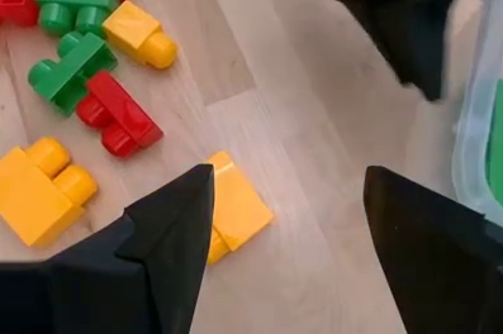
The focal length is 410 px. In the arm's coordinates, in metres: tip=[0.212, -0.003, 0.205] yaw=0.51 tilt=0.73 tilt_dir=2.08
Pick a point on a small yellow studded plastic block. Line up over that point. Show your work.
Small yellow studded plastic block: pixel (243, 215)
Going straight down, the gripper lands at: (269, 234)
Gap right in the image ≈ -0.019 m
Gap up in the image ≈ 0.012 m
Image right, in the arm's axes = (cos(yaw), sin(yaw)) = (cos(0.51), sin(0.51)) = (0.873, 0.488)
Image up, in the arm's axes = (-sin(yaw), cos(yaw)) = (-0.488, 0.873)
Move = gap right × image right + gap up × image up = -0.019 × (0.873, 0.488) + 0.012 × (-0.488, 0.873) = (-0.022, 0.001) m
Target = tip + move = (0.212, -0.003) + (-0.022, 0.001) = (0.190, -0.002) m
Distance to move = √((-0.022)² + 0.001²) = 0.022 m
Lined up to begin with (within 0.02 m)? 0.022 ≥ 0.02, so no
